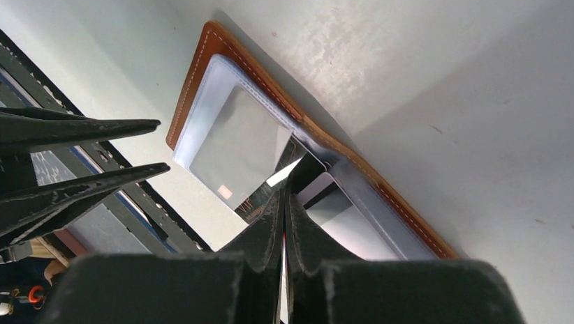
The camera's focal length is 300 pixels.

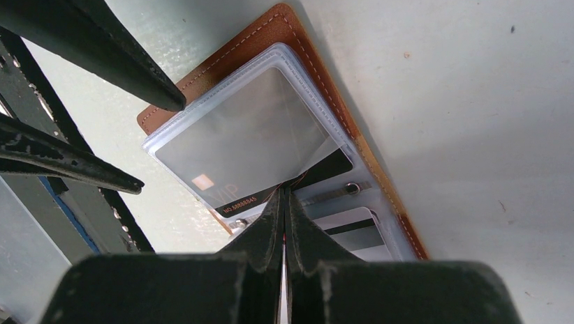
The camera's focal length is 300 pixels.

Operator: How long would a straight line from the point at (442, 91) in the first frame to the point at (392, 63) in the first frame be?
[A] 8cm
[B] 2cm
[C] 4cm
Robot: B
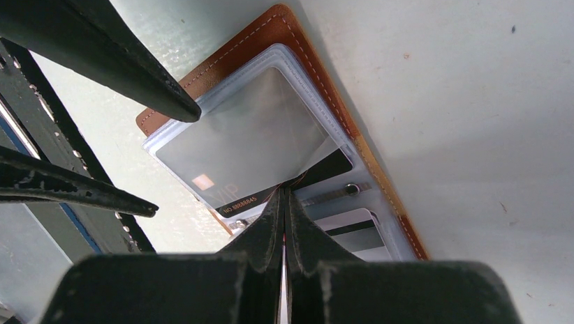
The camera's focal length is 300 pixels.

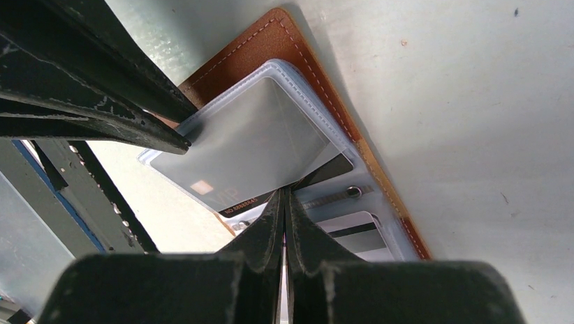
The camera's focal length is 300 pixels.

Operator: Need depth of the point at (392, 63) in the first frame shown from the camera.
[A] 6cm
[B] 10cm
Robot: B
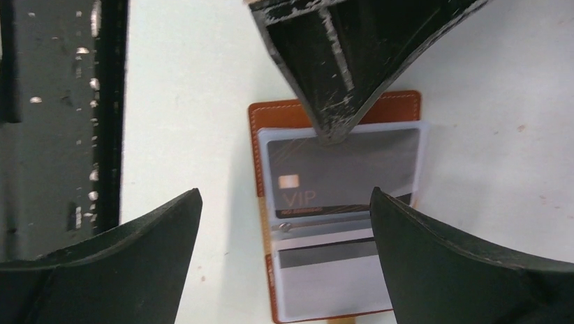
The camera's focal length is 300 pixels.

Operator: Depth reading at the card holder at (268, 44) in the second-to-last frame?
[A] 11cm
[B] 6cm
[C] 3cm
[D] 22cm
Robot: A
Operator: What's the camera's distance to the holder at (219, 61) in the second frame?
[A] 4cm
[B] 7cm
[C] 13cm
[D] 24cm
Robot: C
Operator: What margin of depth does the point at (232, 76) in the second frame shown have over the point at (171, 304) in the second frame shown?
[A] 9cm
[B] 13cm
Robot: A
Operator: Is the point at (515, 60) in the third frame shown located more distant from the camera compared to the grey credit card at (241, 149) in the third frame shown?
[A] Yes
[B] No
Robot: B
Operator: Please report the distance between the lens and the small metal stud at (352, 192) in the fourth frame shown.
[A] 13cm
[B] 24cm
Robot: A
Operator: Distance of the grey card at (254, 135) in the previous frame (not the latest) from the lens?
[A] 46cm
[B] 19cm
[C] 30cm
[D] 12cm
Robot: D
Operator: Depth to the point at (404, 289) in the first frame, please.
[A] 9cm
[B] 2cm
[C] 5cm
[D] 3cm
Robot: D
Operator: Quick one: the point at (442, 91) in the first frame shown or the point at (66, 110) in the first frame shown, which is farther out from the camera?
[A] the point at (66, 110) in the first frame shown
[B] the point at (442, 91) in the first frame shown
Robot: A
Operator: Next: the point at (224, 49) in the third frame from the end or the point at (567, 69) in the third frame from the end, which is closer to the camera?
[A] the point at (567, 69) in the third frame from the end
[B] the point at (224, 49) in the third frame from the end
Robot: A
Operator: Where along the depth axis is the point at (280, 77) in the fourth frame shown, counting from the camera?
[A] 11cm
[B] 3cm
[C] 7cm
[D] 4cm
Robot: A
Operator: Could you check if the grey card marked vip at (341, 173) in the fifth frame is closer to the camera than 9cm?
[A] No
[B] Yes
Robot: A
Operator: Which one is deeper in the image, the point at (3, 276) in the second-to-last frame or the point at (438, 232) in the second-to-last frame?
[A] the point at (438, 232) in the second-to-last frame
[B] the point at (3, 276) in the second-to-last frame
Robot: B
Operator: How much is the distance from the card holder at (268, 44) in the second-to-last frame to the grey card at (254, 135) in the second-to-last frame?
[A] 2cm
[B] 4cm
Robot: B
